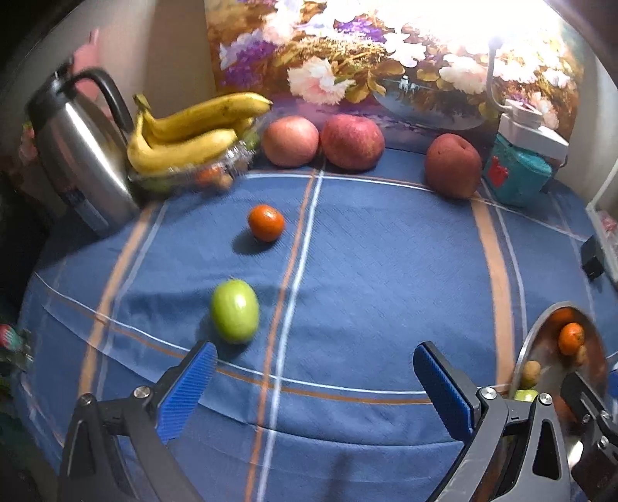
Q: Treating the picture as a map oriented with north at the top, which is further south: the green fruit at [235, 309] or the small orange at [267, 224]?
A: The green fruit.
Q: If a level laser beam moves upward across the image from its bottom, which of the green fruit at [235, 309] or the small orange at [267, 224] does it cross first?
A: The green fruit.
